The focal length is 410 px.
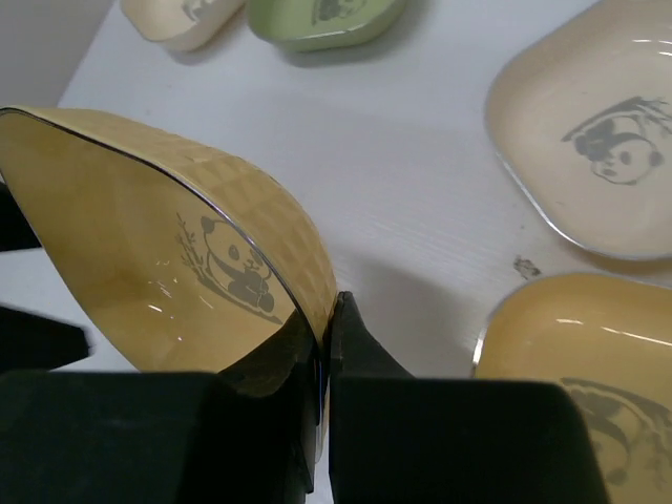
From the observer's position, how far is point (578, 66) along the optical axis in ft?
0.87

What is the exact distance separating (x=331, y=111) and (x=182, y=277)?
7.82 inches

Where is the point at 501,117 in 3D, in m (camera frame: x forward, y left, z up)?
(0.275, -0.105, 0.089)

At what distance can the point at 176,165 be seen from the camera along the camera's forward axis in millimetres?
99

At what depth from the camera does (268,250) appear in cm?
9.8

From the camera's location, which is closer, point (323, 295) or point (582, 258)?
point (323, 295)

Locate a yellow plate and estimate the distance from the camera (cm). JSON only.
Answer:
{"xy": [588, 368], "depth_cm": 22.0}

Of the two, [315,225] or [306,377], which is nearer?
[306,377]

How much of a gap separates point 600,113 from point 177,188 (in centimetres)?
24.9

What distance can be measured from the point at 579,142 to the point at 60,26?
538mm

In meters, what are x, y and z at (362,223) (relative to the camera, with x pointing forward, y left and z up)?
(0.293, -0.012, 0.018)

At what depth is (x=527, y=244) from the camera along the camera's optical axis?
0.816 feet

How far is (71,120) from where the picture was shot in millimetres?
116

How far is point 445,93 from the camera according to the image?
0.968ft

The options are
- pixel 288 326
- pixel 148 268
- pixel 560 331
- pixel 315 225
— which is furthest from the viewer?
pixel 315 225

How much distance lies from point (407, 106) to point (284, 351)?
25.6 cm

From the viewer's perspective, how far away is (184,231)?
0.17 metres

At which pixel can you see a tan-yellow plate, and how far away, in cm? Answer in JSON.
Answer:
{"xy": [158, 243], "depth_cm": 17.9}

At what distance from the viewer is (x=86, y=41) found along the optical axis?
48.1cm
